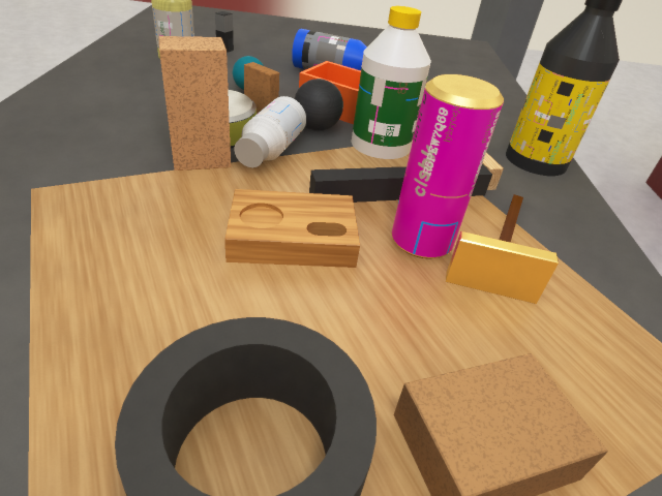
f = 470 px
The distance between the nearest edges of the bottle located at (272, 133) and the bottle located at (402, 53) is 2.1 in.
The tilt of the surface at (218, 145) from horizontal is 90 degrees.
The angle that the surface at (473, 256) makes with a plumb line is 0 degrees.
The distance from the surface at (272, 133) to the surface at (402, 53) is 5.7 in.
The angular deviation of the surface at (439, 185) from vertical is 0 degrees.
